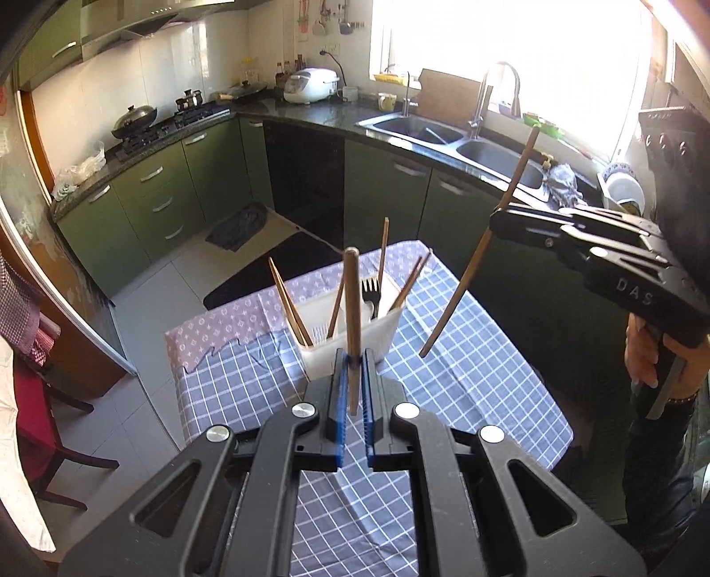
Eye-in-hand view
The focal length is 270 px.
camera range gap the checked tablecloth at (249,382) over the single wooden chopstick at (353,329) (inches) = 12.0
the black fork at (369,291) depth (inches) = 14.3
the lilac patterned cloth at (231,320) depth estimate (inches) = 19.3
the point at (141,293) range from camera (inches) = 54.8
